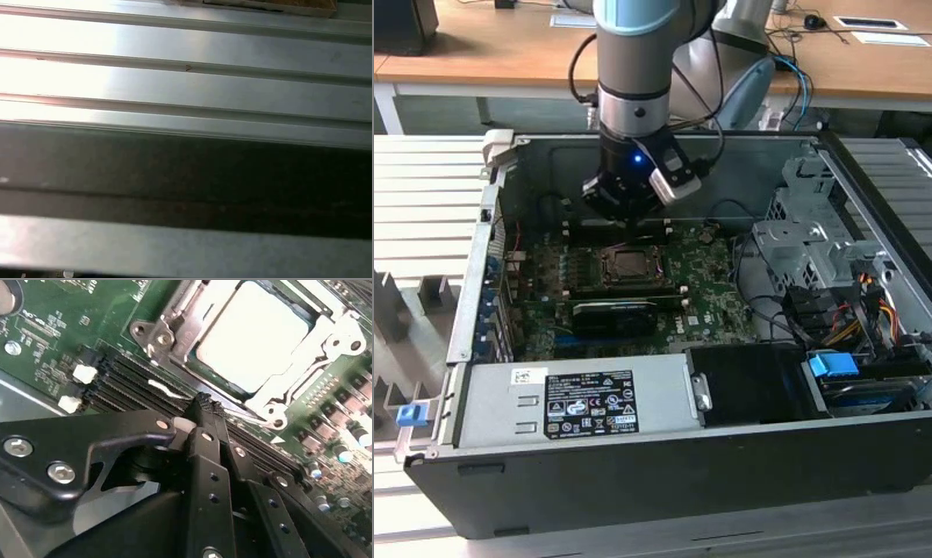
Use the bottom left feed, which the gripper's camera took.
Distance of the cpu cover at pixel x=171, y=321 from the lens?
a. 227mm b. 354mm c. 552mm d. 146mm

d

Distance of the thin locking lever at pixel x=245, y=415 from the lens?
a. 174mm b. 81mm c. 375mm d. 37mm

a

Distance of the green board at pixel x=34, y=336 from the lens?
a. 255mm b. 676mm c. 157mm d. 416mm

c

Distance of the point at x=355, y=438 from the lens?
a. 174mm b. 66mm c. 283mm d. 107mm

a

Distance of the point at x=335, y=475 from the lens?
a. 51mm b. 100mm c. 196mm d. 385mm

c

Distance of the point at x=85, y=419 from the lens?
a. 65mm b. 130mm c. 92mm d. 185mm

c

